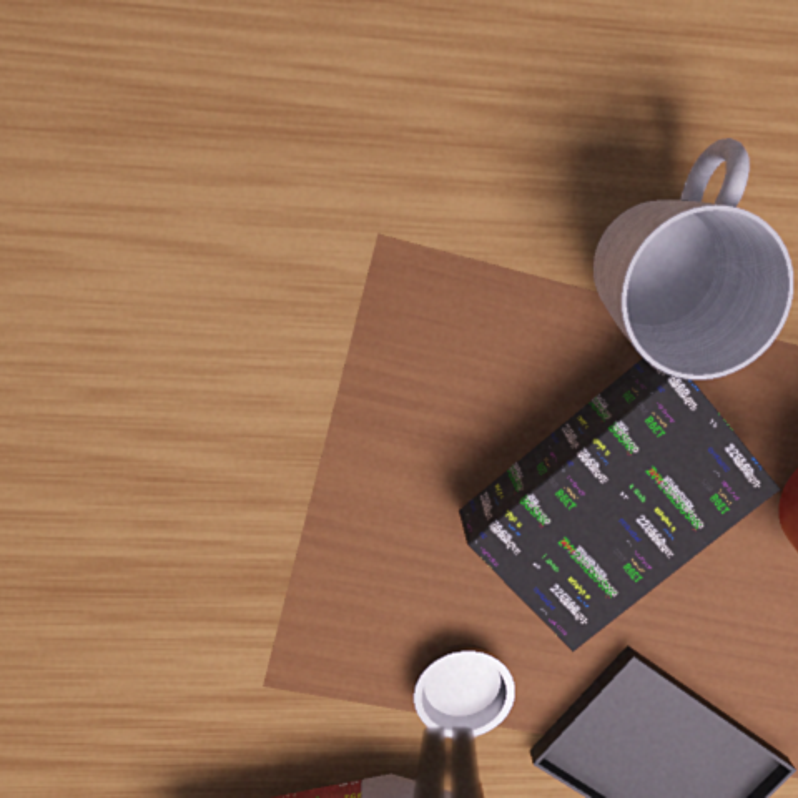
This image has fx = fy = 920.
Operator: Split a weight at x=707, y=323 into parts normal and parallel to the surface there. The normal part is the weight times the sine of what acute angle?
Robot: 6°
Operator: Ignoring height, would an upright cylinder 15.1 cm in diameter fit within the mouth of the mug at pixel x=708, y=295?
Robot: No
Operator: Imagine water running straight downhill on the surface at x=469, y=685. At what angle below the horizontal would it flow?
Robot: 0°
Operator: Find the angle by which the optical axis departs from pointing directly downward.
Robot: 18°
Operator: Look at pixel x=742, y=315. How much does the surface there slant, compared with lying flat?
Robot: 86°
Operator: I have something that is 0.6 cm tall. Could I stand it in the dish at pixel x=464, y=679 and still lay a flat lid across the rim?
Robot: Yes
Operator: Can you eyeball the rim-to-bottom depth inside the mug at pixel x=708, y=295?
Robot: 7.4 cm
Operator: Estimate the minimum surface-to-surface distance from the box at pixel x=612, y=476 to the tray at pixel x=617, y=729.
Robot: 4.8 cm
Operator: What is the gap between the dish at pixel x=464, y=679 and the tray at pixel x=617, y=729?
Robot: 3.8 cm
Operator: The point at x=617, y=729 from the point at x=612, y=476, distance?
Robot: 19.3 cm
